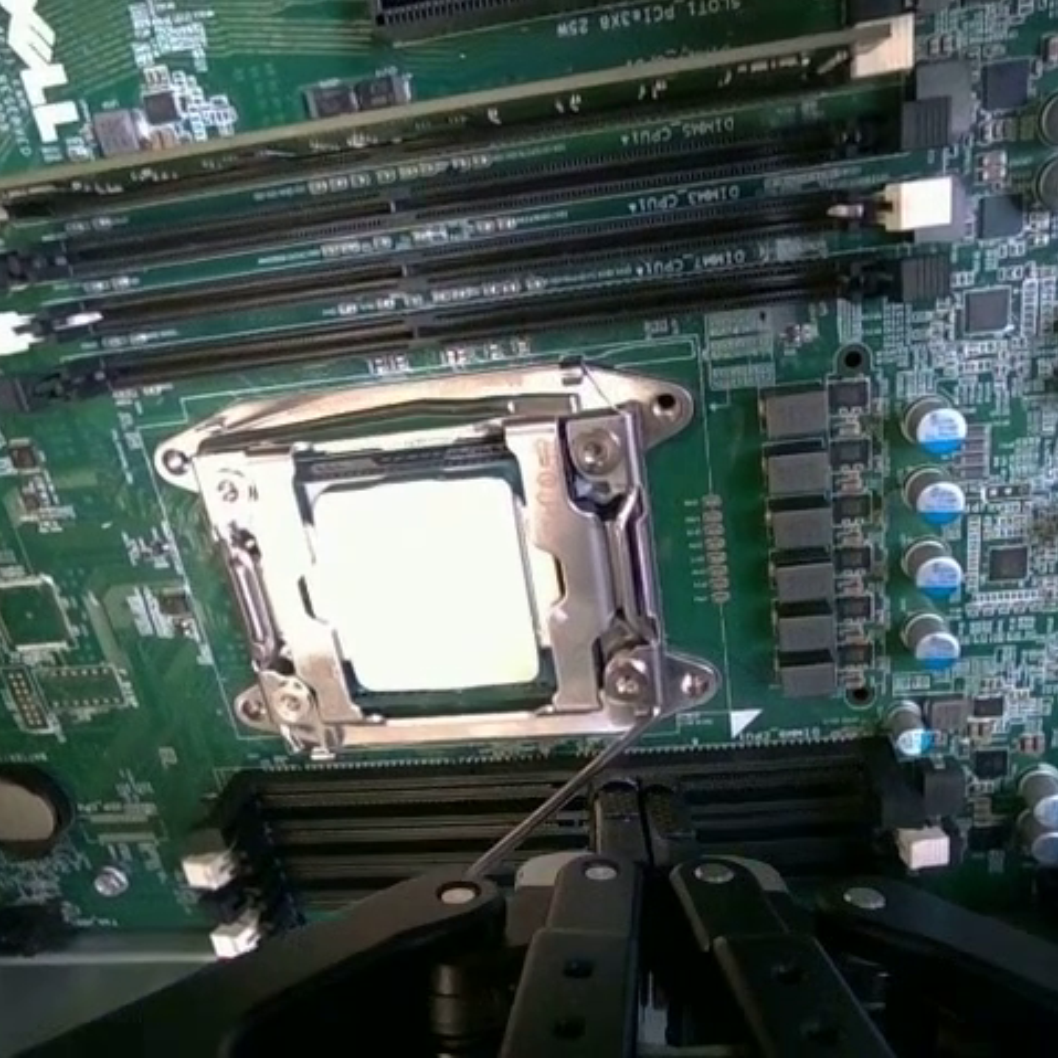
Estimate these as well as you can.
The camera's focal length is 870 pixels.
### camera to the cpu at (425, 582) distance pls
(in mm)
165mm

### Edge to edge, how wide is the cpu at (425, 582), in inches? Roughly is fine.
2in

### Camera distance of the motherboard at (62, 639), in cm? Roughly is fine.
19cm

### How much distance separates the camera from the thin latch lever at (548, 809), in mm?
180mm

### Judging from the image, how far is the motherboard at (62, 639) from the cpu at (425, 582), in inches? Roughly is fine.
3in

